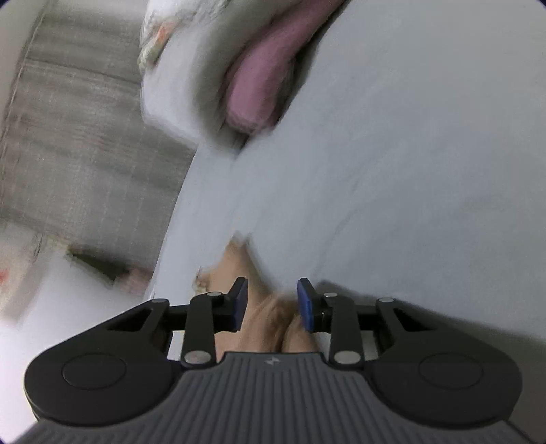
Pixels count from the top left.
(1) Camera distance of the surface at (119, 211)? Use a full sentence.
Solution: The camera sees the surface at (119, 211) at a depth of 216.6 cm.
(2) Guess how far the surface at (404, 60) is from the lens. Use a full sentence.
Solution: Looking through the camera, the surface at (404, 60) is about 13.2 cm away.
(3) distance camera the surface at (210, 211)
Answer in a sentence.
Solution: The distance from the camera to the surface at (210, 211) comes out to 50.7 cm.
(4) From the surface at (369, 67), how far is the surface at (469, 98)? Use a full sentence.
Solution: The real-world distance between the surface at (369, 67) and the surface at (469, 98) is approximately 10.5 cm.
(5) Order the surface at (369, 67) and the surface at (469, 98) by distance to the camera: which is closest? Use a full sentence.
Solution: When the surface at (369, 67) and the surface at (469, 98) are compared by distance to the camera, the closer is the surface at (469, 98).
(6) closer one? the surface at (135, 213) / the surface at (288, 334)
Use a full sentence.
Solution: Of the two, the surface at (135, 213) and the surface at (288, 334), the one nearest the camera is the surface at (288, 334).
